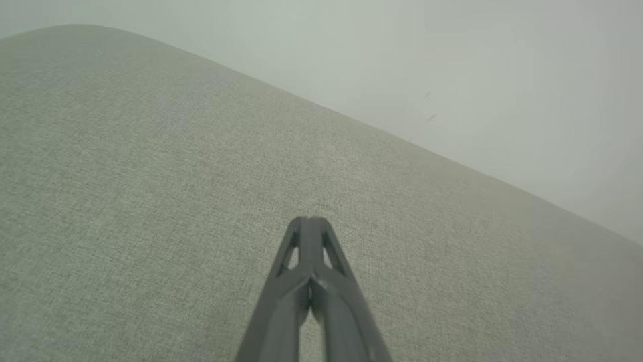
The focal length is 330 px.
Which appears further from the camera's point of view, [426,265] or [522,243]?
[522,243]

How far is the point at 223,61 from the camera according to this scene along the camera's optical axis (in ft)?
2.033

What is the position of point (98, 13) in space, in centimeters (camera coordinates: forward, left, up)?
(58.0, 40.4, 30.7)

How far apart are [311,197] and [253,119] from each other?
0.120 metres

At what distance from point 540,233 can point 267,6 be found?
53.3 centimetres

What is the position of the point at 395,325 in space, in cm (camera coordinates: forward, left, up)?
(20.4, -4.8, -9.3)

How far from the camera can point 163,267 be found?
17.5 centimetres

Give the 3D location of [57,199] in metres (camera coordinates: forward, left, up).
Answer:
(0.181, 0.159, -0.010)

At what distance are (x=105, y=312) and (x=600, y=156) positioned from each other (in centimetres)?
88.2

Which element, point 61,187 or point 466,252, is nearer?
point 61,187

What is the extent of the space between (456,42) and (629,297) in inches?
17.77

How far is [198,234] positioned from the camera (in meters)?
0.199

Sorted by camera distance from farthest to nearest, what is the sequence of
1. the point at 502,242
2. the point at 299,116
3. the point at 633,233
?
the point at 633,233, the point at 299,116, the point at 502,242

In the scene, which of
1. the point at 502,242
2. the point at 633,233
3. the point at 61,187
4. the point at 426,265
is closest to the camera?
the point at 61,187

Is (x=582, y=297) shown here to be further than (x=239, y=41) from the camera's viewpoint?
No

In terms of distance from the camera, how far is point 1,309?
0.129 metres

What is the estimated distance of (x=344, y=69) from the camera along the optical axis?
24.62 inches

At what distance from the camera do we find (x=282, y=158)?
0.292 meters

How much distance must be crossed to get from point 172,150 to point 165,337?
0.147 metres

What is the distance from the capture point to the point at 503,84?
63.1cm

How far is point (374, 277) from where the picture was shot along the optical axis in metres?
0.226

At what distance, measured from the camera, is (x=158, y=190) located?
213 mm

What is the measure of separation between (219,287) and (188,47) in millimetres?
559
